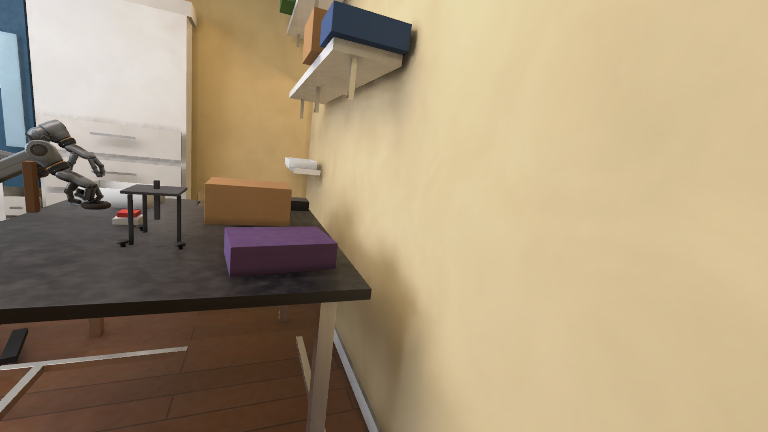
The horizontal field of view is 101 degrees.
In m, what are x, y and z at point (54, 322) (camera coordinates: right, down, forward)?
(-1.865, 0.603, 1.796)

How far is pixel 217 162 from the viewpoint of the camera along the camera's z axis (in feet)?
9.445

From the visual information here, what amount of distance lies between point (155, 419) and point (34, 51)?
8.239 feet

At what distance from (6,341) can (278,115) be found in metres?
2.286

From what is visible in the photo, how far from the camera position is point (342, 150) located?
198.7 centimetres

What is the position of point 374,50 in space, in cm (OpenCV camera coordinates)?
(-3.4, -59.1, 113.2)

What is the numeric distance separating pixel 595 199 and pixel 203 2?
3.244 meters

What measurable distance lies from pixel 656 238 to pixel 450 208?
0.493m

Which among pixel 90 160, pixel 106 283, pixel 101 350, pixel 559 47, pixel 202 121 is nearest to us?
pixel 559 47

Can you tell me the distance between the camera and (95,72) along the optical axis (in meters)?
2.243

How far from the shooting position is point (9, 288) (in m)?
0.708

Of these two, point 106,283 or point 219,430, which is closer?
point 106,283

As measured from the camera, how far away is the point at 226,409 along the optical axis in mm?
1367

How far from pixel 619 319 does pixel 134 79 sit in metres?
3.092

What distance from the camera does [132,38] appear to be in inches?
89.62

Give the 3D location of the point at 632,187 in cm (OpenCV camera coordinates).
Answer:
(36.6, -4.2, 46.7)

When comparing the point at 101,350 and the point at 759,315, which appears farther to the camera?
the point at 101,350

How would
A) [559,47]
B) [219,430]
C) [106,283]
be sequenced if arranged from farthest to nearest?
[219,430], [106,283], [559,47]

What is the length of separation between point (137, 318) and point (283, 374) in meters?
1.051

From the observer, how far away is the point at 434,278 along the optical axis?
37.48 inches

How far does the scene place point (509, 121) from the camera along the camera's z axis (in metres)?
0.697

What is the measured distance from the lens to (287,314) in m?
2.182
